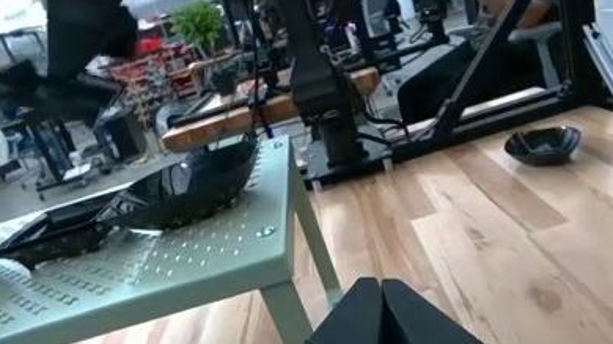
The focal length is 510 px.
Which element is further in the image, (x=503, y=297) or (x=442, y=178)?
(x=442, y=178)

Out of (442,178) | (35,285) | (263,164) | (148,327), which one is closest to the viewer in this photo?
(35,285)

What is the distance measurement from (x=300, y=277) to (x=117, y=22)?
0.311 m

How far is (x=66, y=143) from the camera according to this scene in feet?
12.266

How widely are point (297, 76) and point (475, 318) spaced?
432 millimetres

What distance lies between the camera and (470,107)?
3.080ft

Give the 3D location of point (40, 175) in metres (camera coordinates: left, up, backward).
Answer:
(1.962, -0.033, -3.893)

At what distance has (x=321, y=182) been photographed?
81.8cm

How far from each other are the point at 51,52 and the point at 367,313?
0.329 m

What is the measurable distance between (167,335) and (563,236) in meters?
0.407

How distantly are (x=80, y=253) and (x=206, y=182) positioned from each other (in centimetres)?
9.7

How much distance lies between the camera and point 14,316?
26.8 cm

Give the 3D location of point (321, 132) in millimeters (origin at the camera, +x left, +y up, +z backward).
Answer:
(-24, 58, -782)

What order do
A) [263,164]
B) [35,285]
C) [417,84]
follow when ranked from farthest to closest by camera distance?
1. [417,84]
2. [263,164]
3. [35,285]

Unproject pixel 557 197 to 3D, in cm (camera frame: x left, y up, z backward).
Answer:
(-27.4, -2.7, -53.8)

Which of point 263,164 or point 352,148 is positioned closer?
point 263,164

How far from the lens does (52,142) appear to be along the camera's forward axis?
12.638 feet

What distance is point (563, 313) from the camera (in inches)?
14.08

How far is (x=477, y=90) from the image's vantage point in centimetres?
81.3

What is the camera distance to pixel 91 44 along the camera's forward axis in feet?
1.140

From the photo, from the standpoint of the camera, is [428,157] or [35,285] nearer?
[35,285]

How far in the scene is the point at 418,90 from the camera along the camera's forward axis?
1.456m

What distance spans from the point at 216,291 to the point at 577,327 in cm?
26.2
